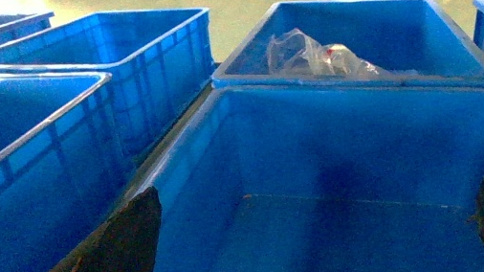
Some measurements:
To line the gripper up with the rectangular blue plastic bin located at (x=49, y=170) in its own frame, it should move 10 inches to the left and 7 inches down.
